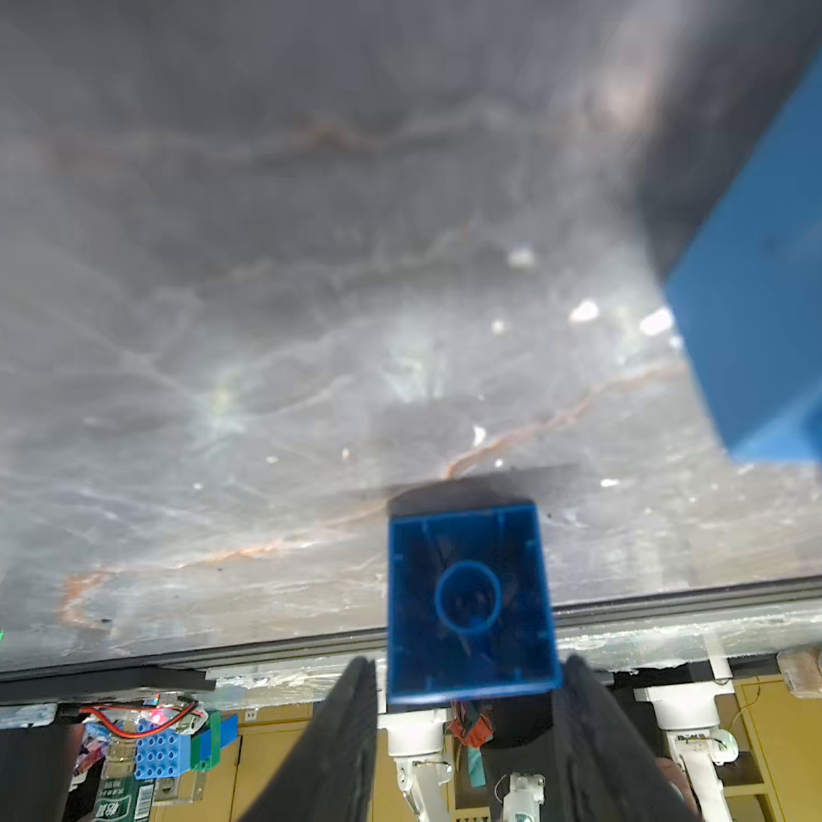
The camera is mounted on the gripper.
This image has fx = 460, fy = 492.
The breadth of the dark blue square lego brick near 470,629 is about 3.0cm.
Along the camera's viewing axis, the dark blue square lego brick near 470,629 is 8.0cm out.
